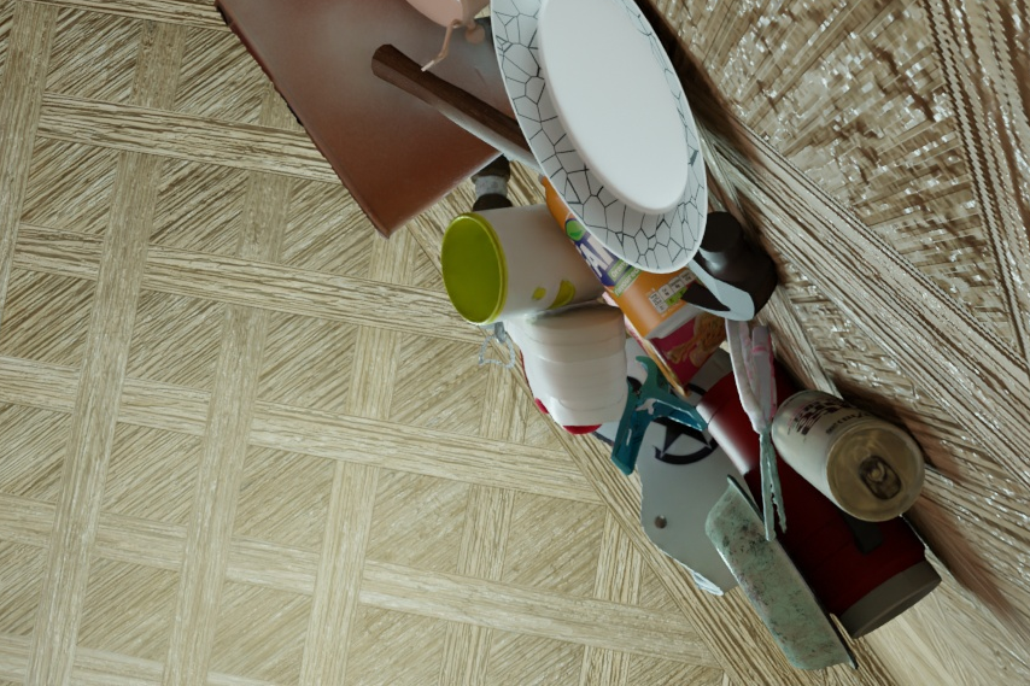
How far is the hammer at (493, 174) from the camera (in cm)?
105.1
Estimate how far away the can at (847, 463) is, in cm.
64.8
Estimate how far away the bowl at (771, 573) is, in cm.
79.6
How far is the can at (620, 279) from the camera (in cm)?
77.6
